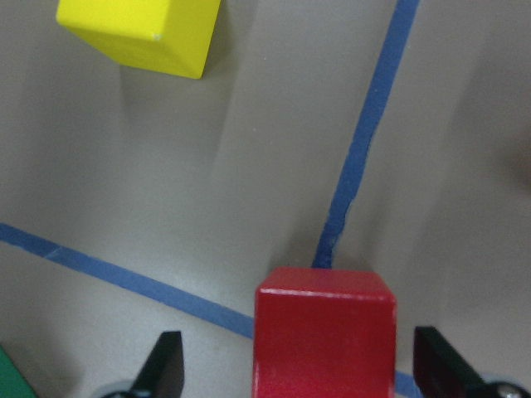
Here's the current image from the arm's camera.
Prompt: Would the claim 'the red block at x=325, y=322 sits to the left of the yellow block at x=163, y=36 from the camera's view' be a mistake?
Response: yes

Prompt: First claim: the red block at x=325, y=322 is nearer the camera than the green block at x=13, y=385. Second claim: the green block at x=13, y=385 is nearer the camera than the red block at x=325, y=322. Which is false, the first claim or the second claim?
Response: the second claim

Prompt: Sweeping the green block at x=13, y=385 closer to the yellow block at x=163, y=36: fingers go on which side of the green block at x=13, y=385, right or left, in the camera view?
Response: left

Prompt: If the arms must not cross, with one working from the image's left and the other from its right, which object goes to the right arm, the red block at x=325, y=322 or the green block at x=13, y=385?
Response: the red block

